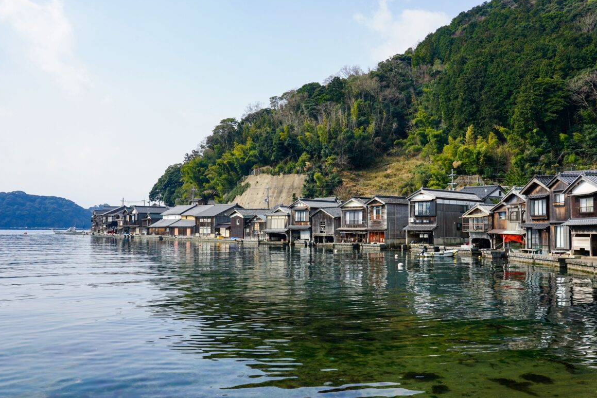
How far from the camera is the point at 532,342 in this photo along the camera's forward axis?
14.9 m

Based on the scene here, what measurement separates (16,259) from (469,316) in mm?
46172

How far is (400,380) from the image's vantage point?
11.6 meters

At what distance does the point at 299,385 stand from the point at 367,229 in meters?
51.2

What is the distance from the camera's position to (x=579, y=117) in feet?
236

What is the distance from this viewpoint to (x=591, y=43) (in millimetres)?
74758

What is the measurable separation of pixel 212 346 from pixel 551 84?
72.1 m

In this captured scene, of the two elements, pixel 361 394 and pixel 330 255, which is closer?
pixel 361 394

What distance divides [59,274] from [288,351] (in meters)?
26.9

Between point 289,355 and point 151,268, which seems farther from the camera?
point 151,268

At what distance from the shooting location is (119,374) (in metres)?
12.2

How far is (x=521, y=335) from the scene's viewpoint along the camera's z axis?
52.0 feet

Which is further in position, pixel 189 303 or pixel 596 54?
pixel 596 54

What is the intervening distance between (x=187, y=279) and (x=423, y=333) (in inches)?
753

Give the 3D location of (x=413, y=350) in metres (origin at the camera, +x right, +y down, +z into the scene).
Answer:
(3.41, 4.50, 13.98)

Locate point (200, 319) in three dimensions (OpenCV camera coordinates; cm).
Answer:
(-383, 470, 1840)

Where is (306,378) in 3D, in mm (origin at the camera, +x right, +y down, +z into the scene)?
(198, 4453, 11727)

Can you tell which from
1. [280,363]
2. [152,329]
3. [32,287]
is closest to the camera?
[280,363]

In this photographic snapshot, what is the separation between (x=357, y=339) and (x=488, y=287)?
594 inches

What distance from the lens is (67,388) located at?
11.2 metres

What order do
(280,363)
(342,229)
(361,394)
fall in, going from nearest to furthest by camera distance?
(361,394) → (280,363) → (342,229)

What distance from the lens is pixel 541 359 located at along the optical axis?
13179 mm

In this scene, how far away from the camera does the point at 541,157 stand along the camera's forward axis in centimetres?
6844
